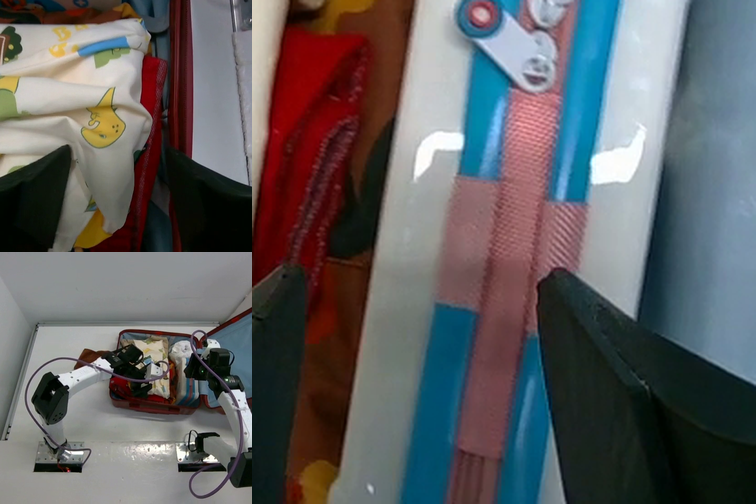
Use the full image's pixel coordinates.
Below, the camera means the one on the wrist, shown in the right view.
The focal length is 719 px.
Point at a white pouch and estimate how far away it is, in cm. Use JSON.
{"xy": [623, 96], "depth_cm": 18.8}
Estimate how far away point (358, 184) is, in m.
0.28
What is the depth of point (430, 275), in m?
0.19
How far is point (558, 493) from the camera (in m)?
0.19
